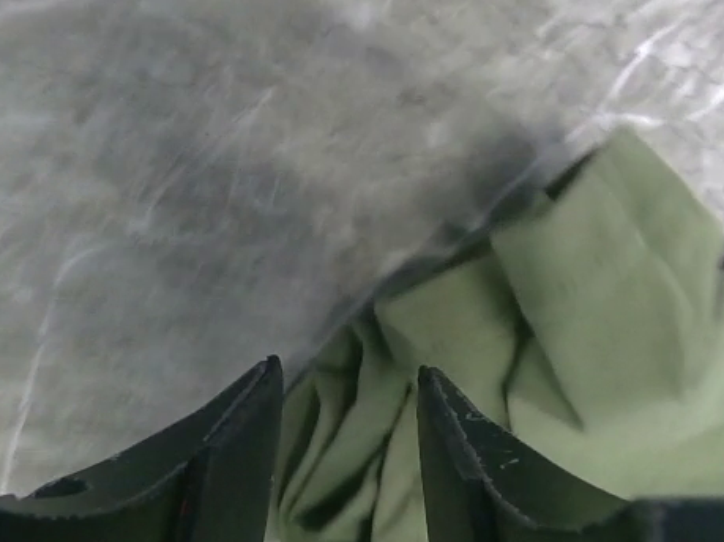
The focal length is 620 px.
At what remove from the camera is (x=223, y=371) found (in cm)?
16.8

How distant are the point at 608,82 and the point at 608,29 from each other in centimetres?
1.5

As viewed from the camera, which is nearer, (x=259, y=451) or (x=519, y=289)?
(x=259, y=451)

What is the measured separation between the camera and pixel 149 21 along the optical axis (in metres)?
0.125

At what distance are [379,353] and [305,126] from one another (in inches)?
2.68

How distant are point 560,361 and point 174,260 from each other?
11.1 cm

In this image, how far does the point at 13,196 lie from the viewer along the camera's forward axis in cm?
12.8

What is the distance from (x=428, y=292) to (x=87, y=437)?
98 mm

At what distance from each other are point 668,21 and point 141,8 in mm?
146

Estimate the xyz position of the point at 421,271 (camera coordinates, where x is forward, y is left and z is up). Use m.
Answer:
(0.182, -0.018, 0.000)

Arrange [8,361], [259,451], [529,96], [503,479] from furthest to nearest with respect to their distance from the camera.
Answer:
[529,96] > [8,361] > [259,451] > [503,479]

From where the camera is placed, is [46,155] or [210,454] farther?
[46,155]

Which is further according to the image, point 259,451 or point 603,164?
point 603,164

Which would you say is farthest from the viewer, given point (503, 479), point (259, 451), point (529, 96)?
point (529, 96)

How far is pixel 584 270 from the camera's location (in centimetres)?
17.7

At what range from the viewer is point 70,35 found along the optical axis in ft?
0.395

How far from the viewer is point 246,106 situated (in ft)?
0.460

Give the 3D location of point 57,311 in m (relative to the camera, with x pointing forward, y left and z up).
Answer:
(0.142, 0.070, -0.009)

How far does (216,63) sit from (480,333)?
10.0 cm

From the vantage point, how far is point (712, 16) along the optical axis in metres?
0.187

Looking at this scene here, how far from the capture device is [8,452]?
0.152 meters

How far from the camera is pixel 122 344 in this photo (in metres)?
0.152

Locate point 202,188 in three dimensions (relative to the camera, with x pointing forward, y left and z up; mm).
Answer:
(144, 37, 19)
